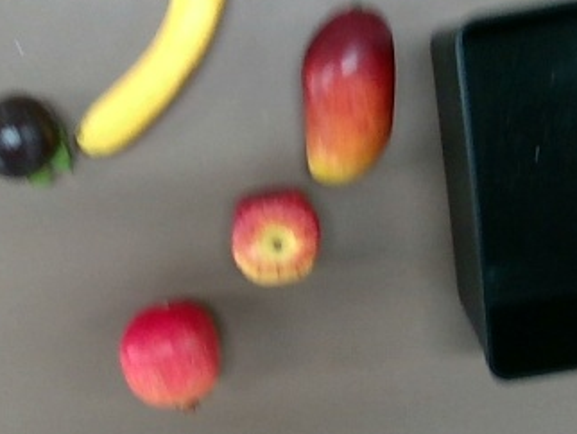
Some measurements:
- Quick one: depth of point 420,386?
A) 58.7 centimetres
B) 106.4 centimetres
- A) 58.7 centimetres
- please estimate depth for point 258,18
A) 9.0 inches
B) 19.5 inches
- B) 19.5 inches
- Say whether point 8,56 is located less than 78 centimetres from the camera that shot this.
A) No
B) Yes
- B) Yes
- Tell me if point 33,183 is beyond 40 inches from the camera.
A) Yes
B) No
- B) No
